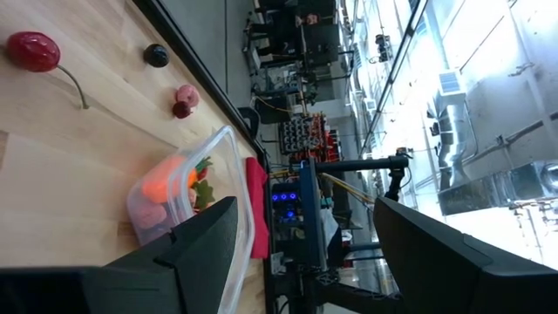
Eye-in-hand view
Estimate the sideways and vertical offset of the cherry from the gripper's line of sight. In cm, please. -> 16.3 centimetres left, 5.9 centimetres up
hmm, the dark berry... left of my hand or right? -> Left
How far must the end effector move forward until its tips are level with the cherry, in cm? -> Approximately 8.6 centimetres
